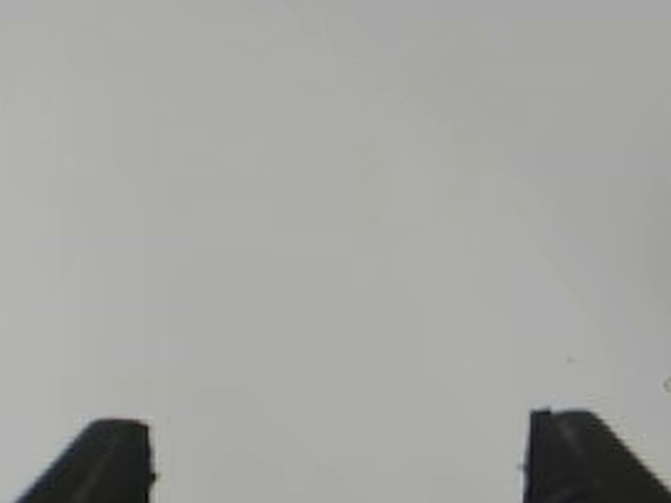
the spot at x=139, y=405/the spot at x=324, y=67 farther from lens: The spot at x=324, y=67.
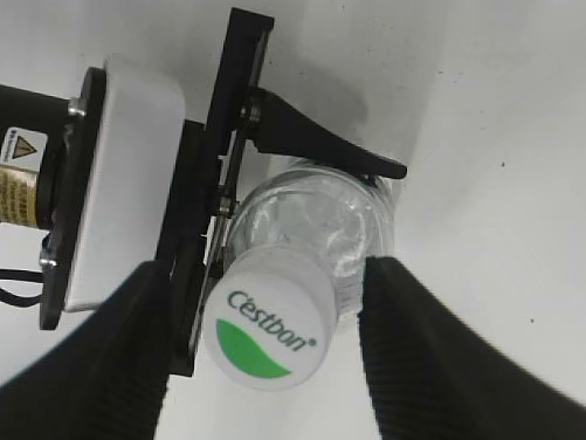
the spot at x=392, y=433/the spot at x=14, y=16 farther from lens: The spot at x=14, y=16.
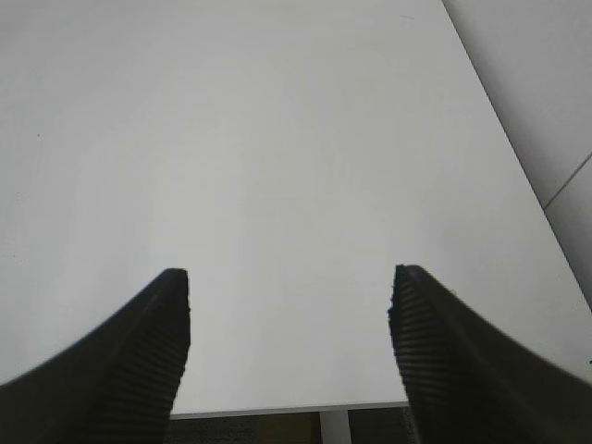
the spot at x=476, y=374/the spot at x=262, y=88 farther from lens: The spot at x=262, y=88.
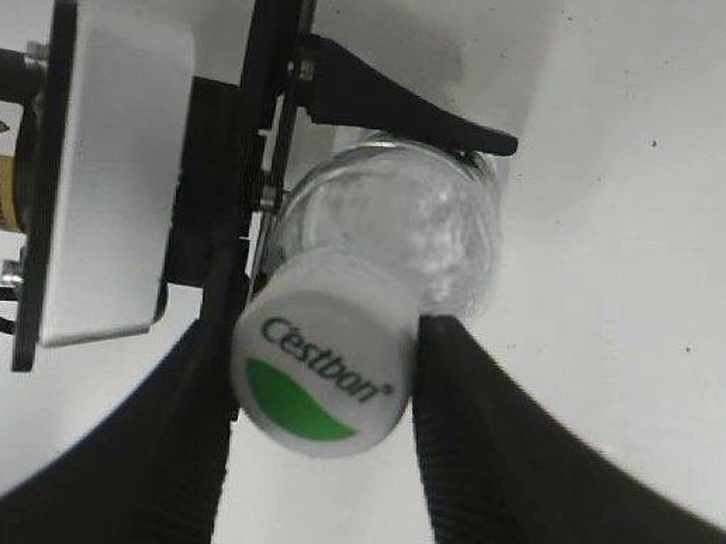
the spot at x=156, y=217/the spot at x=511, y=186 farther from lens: The spot at x=511, y=186.
